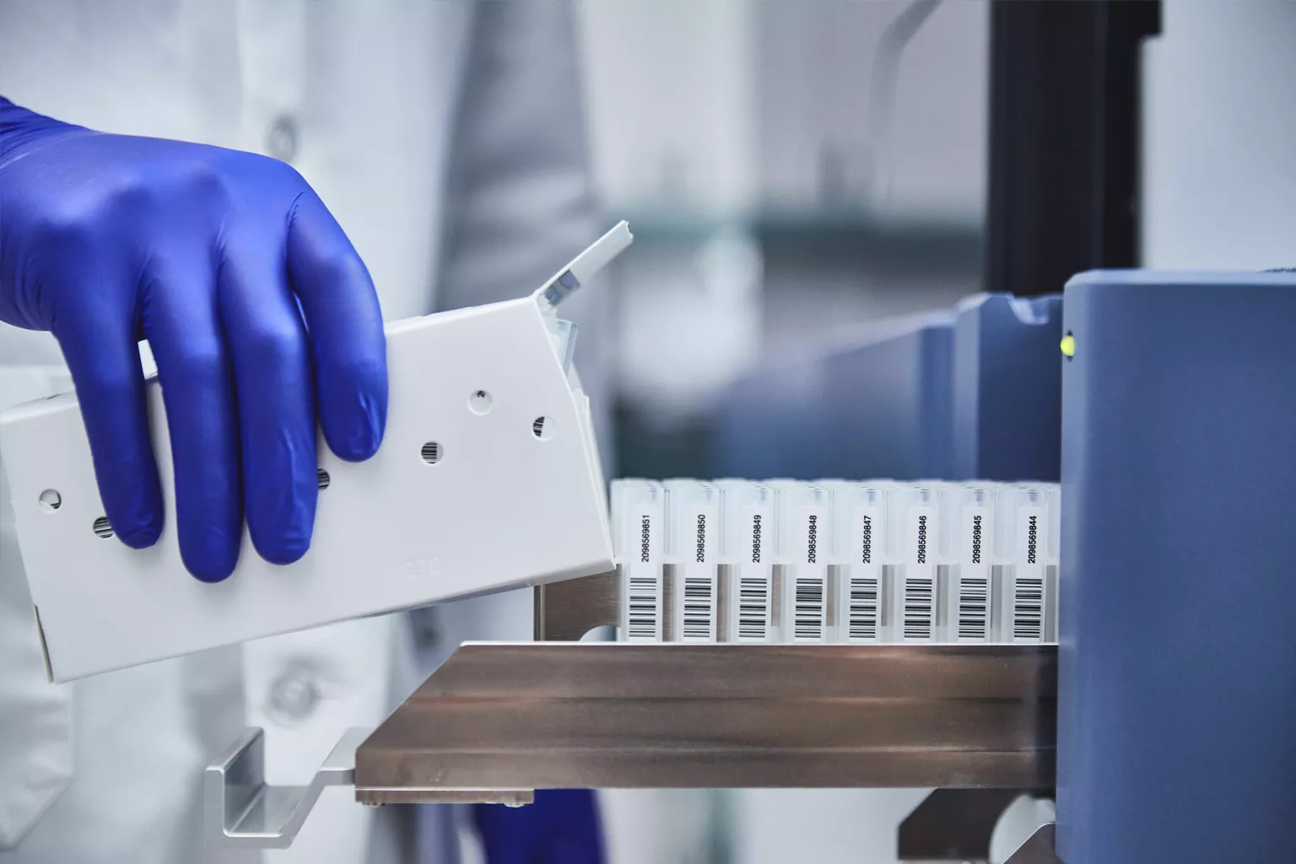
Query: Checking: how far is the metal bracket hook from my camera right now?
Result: 0.304 m
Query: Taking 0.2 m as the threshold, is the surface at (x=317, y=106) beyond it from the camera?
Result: yes
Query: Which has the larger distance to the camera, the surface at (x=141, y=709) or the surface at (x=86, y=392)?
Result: the surface at (x=141, y=709)
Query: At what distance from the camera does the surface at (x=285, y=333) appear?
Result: 0.261 m
